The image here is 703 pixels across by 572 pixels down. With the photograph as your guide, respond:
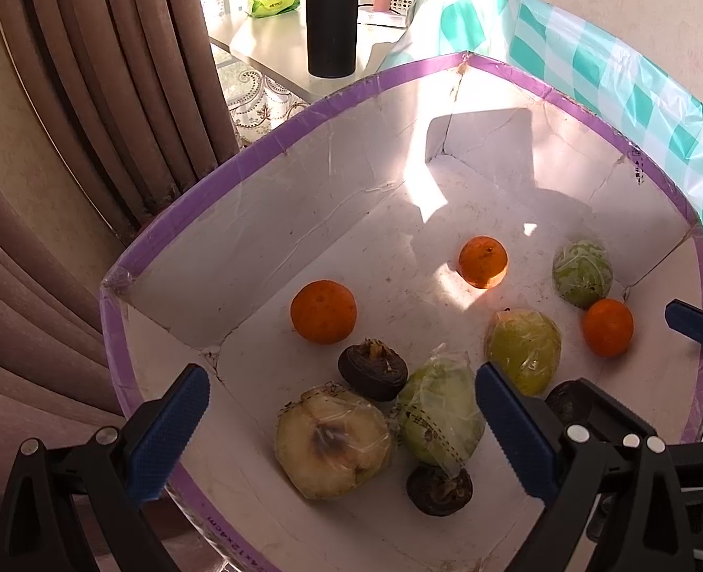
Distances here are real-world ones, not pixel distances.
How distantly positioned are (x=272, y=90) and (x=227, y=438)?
1.11 metres

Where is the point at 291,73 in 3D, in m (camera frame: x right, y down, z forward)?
(-0.081, -0.288, 0.367)

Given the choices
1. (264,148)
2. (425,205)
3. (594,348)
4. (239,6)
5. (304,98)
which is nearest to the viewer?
(264,148)

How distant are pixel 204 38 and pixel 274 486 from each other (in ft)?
2.30

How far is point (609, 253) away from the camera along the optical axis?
0.23 m

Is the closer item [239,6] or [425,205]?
[425,205]

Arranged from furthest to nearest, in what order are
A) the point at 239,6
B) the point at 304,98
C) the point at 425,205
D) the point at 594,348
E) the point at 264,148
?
the point at 239,6, the point at 304,98, the point at 425,205, the point at 594,348, the point at 264,148

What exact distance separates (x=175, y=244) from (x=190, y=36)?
0.58m

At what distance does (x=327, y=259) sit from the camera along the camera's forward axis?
0.811 ft

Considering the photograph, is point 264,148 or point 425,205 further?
point 425,205

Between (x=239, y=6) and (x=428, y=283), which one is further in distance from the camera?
(x=239, y=6)

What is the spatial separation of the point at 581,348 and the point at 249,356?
0.844 ft

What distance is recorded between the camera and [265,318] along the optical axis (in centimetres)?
22.5

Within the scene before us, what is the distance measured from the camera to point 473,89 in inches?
8.92

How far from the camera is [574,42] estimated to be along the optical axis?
0.997ft

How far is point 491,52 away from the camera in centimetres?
24.7

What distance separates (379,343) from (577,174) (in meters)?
0.22

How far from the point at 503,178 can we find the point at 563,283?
116 millimetres

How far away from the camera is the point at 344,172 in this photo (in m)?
0.21

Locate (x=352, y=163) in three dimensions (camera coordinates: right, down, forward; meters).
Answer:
(0.001, -0.085, 0.213)

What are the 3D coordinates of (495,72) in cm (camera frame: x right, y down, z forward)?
(11.9, -17.2, 20.3)

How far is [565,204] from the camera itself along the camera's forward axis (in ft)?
0.80

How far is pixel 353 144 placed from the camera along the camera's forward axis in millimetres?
200
